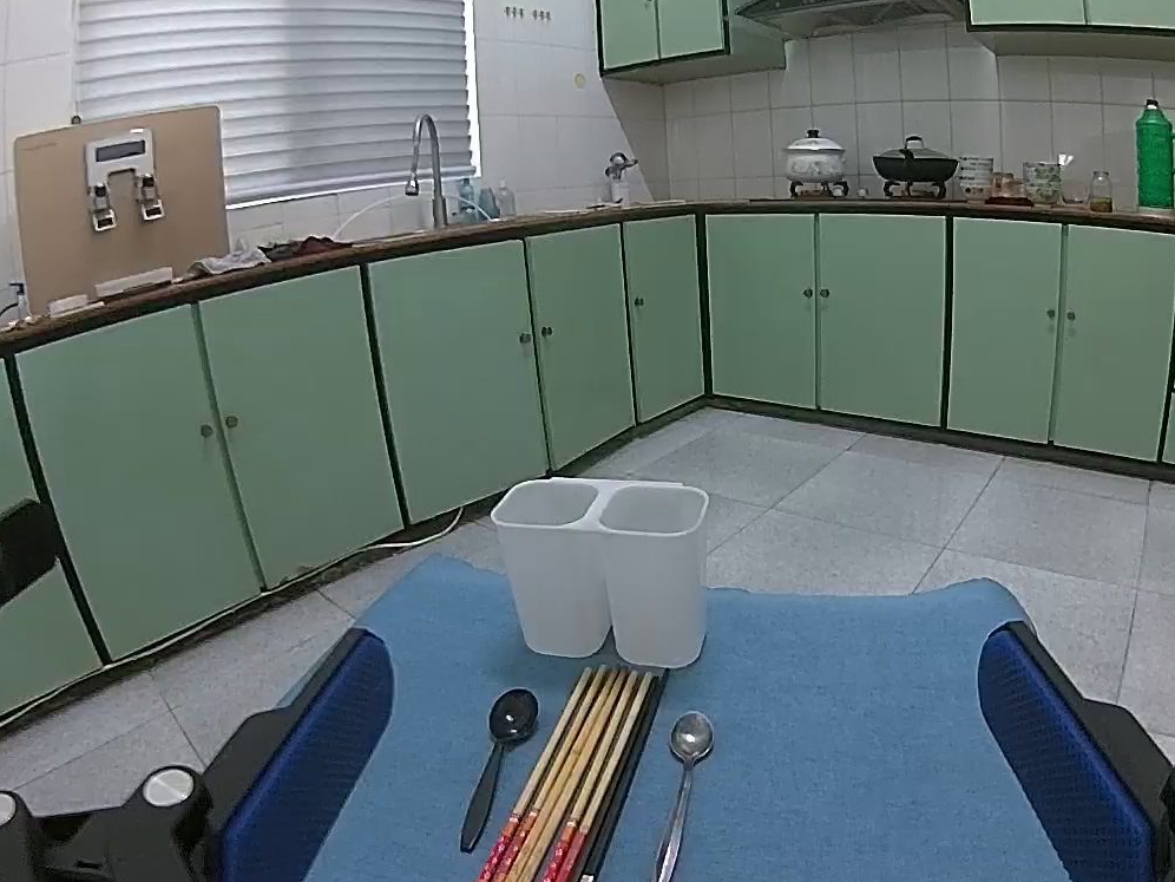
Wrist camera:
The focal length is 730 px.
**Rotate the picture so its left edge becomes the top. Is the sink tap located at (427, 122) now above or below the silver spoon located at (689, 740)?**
Above.

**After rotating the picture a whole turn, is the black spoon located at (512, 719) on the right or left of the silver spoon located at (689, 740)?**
Left.

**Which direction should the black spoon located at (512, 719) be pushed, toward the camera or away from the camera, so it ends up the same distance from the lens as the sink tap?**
Away from the camera.

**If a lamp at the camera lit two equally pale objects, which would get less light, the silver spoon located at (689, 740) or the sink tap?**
The sink tap.

